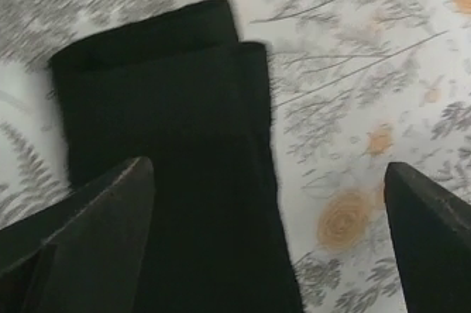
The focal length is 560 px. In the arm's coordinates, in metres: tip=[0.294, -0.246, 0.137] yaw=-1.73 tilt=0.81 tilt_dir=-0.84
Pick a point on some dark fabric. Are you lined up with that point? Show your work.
Dark fabric: at (168, 88)
Spot straight below the gripper: (136, 93)
Offset right in the picture ≈ 0.014 m
Offset up in the picture ≈ 0.001 m
Picture right, in the arm's axes = (cos(yaw), sin(yaw)) = (cos(-1.73), sin(-1.73)) = (-0.159, -0.987)
Picture up, in the arm's axes = (-sin(yaw), cos(yaw)) = (0.987, -0.159)
Move = offset right * picture right + offset up * picture up = 0.014 * (-0.159, -0.987) + 0.001 * (0.987, -0.159) = (-0.001, -0.014) m
Goal = tip + move = (0.294, -0.246) + (-0.001, -0.014) = (0.293, -0.260) m
Length of the move = sqrt((-0.001)^2 + (-0.014)^2) = 0.014 m
Lined up (within 0.02 m)? 0.014 < 0.02, so yes
